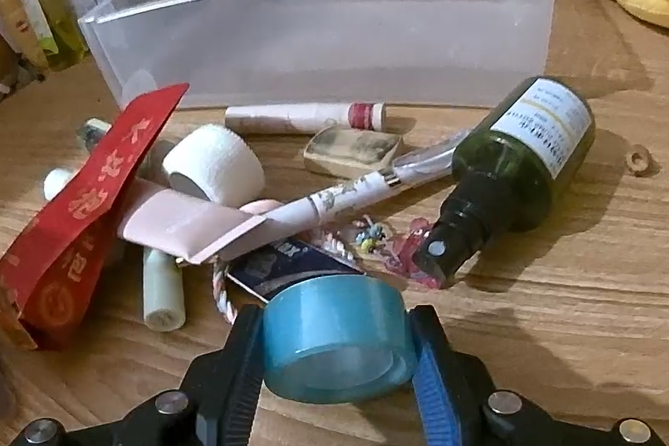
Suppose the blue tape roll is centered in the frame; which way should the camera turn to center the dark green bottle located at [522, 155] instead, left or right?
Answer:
Right
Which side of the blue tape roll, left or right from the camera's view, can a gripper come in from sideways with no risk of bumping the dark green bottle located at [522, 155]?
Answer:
Left
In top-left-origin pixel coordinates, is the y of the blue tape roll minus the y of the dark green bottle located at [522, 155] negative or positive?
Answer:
Positive
